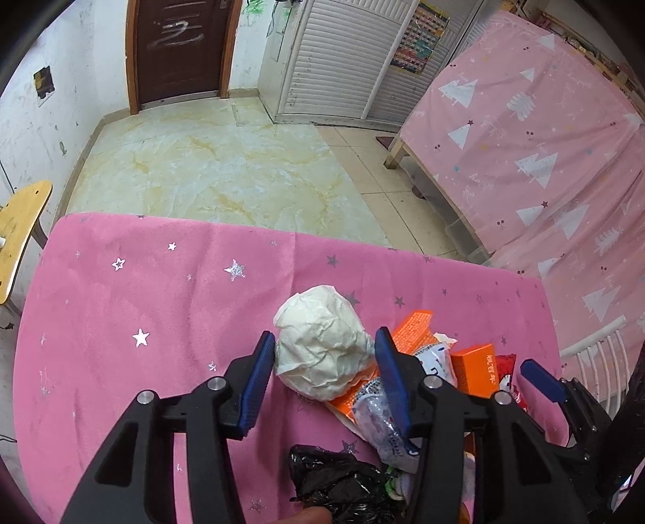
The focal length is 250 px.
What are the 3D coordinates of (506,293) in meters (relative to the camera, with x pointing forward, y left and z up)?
(0.217, -0.198, -0.020)

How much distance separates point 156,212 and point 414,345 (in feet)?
4.082

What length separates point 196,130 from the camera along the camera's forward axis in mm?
1311

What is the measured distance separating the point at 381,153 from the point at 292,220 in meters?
1.038

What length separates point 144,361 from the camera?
0.105 metres

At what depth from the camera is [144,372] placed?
0.103 metres

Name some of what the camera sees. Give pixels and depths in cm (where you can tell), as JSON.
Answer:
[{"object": "crumpled white paper ball", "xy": [323, 343], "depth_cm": 10.7}, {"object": "pink star tablecloth", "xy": [141, 290], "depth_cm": 12.2}, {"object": "wooden chair", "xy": [20, 230]}, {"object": "black plastic bag", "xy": [343, 484], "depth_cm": 7.8}, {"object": "pink tree-print sheet", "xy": [544, 141]}, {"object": "silvery wrapper", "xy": [383, 419], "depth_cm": 9.3}]

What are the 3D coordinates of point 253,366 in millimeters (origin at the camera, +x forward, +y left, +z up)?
(88, 27, -35)

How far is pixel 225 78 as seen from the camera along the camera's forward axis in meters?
1.461

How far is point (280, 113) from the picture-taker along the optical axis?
4.840 feet

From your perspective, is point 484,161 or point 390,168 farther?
point 390,168

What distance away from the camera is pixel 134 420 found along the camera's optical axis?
1.95 inches

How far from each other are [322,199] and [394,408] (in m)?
1.272

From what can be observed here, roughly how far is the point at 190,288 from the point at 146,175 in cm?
140.4

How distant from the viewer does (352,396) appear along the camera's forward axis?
0.375 feet

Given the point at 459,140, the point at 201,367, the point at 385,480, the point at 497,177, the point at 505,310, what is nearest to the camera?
the point at 385,480

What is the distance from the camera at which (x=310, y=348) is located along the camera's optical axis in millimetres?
107

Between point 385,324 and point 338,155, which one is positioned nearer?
point 385,324
